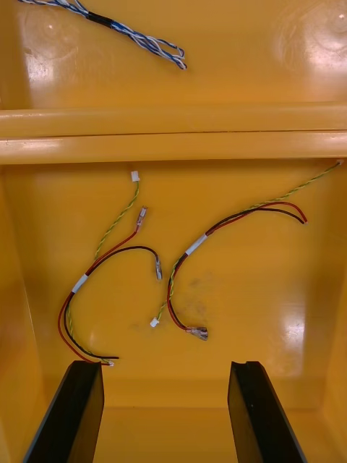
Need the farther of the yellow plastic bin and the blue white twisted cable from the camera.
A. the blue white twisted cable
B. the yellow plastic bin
A
